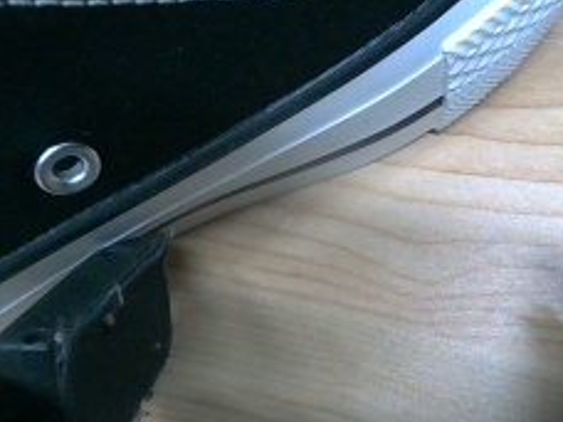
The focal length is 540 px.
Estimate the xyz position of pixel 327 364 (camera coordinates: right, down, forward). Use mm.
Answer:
(9, 30, 103)

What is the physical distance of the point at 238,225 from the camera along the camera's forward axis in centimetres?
11.9

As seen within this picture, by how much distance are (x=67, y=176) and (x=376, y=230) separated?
0.063 meters

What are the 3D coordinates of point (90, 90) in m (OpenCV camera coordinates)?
(-0.025, -0.016, 0.074)

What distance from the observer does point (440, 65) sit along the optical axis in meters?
0.103

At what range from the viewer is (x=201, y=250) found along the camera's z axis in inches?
4.61

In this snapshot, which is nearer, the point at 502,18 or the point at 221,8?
the point at 221,8

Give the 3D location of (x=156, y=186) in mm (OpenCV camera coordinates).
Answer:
(-20, -4, 87)

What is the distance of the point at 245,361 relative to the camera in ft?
0.343

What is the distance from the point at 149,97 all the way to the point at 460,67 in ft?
0.208

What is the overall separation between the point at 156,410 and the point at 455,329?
0.060 m

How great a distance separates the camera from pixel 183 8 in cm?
7.6

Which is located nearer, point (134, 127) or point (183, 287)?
point (134, 127)

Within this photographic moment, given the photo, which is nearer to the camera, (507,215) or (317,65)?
(317,65)

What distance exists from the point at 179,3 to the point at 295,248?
0.185 ft

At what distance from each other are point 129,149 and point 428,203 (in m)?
0.066

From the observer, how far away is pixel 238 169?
9.7cm

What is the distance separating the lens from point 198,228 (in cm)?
11.9

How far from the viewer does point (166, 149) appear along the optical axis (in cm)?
8.5

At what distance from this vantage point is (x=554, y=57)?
0.136 m

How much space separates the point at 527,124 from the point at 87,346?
0.109m
